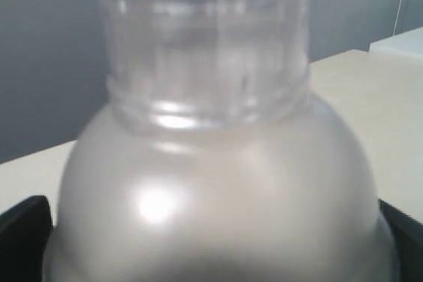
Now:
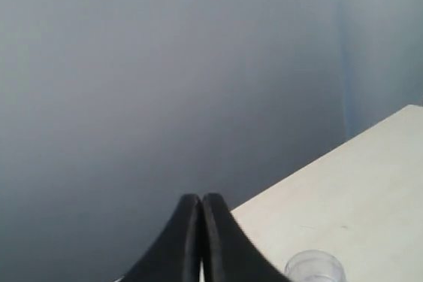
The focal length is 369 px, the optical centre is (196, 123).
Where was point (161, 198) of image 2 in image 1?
[45, 119]
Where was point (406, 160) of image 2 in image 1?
[346, 96]
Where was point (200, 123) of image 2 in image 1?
[111, 32]
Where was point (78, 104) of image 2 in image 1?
out of view
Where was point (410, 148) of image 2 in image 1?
[351, 86]
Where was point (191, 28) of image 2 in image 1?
out of view
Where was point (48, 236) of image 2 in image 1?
out of view
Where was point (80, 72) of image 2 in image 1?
out of view
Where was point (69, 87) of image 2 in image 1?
out of view
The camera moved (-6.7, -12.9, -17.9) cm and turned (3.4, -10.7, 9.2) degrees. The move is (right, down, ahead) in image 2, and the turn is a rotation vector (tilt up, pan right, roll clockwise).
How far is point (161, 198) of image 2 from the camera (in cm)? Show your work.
Same point in image 1: (45, 119)
Lens distortion: small
Corrected for the turn = (45, 119) rotated by (-3.4, 10.7, -9.2) degrees = (123, 158)
Disparity in y = 158 - 198 = -40 px
Pixels from centre = 158 - 123 = 35 px
Depth = (focal length · move down - pixels from centre · move ahead) / disparity = (369 · (-12.9) - 35 · (-17.9)) / (-40) = (-4760.1 - (-626.5)) / (-40) = -4133.6 / (-40) = 103.3 cm
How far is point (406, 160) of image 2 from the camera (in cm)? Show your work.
Same point in image 1: (346, 96)
Lens distortion: small
Corrected for the turn = (346, 96) rotated by (-3.4, 10.7, -9.2) degrees = (427, 85)
Disparity in y = 85 - 160 = -75 px
Pixels from centre = 85 - 123 = -38 px
Depth = (focal length · move down - pixels from centre · move ahead) / disparity = (369 · (-12.9) - (-38) · (-17.9)) / (-75) = (-4760.1 - 680.2) / (-75) = -5440.3 / (-75) = 72.5 cm
